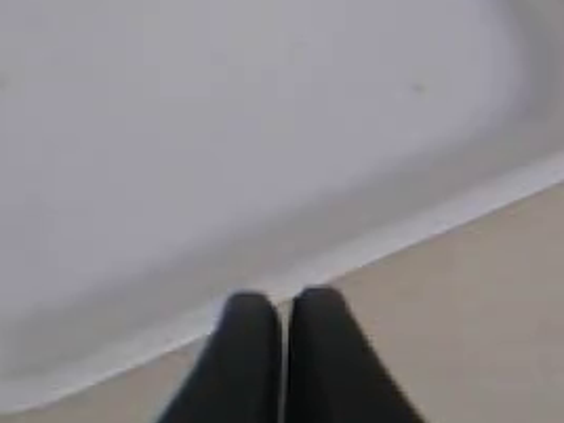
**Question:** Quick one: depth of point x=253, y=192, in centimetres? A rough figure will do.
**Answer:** Around 26 cm

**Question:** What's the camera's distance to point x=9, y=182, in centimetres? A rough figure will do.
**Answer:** Around 26 cm

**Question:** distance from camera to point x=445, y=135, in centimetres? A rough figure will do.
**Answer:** Around 26 cm

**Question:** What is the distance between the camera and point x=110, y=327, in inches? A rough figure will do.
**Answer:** Around 10 in

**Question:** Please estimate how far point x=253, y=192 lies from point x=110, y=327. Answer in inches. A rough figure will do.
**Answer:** Around 2 in

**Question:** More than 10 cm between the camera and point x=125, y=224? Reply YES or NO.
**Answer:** YES

